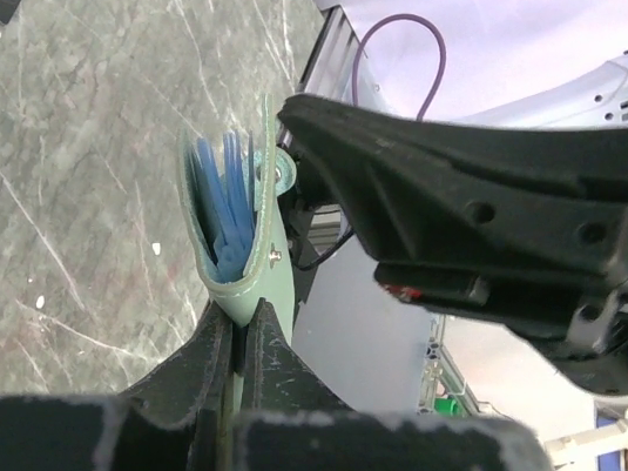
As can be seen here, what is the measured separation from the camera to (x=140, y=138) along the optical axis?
0.397m

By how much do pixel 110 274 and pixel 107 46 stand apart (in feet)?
0.570

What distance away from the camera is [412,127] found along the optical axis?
0.619 feet

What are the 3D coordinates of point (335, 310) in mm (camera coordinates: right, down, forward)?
(25, 94, 635)

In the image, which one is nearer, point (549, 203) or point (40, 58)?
point (549, 203)

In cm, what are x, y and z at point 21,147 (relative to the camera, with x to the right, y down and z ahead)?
(-18.9, -5.7, 31.2)

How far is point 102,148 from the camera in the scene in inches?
14.37

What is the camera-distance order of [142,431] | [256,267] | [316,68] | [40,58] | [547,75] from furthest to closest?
[547,75]
[316,68]
[40,58]
[256,267]
[142,431]

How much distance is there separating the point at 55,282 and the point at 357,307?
1.438ft

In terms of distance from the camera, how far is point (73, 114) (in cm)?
34.7

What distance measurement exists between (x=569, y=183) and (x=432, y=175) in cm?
4.2

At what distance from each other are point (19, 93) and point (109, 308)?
6.20 inches

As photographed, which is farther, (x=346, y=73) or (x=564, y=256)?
(x=346, y=73)

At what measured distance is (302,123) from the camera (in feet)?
0.625

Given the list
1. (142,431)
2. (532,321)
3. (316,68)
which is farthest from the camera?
(316,68)

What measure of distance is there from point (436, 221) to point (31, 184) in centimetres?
26.3

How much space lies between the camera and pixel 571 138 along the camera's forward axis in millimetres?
178

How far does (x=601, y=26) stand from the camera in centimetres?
64.8

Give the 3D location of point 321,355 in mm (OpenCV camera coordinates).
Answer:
(7, 142, 599)

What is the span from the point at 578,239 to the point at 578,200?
13mm

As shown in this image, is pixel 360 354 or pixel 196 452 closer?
pixel 196 452

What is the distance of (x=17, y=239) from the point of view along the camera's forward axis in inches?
11.94

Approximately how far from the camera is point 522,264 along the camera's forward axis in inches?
6.89
